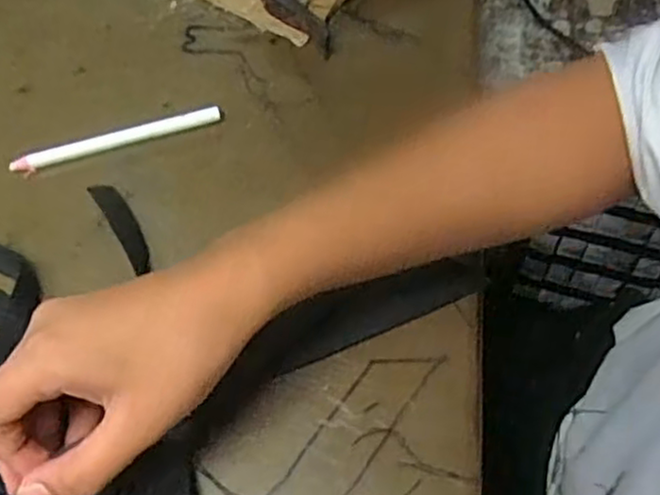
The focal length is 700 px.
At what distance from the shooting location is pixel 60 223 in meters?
0.410

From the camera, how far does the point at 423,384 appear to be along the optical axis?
1.176 ft

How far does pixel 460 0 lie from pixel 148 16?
0.711ft

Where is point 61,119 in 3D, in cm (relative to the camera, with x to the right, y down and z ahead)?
(-17.4, -8.2, 45.2)

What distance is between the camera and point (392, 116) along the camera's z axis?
0.454 meters

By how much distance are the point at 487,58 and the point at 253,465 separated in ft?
1.392

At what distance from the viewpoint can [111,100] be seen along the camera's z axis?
46.0cm

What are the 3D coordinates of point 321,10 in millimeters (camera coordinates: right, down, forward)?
(-7, -162, 490)

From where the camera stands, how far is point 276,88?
0.458 meters

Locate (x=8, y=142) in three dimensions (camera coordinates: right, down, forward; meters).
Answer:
(-0.204, -0.066, 0.442)

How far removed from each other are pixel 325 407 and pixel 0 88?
0.306 m

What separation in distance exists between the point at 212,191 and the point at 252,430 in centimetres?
15.1

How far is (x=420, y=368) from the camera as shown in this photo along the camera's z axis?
1.192 ft

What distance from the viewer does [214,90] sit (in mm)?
458

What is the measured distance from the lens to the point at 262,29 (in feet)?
1.583

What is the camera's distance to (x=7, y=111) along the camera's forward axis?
17.88 inches
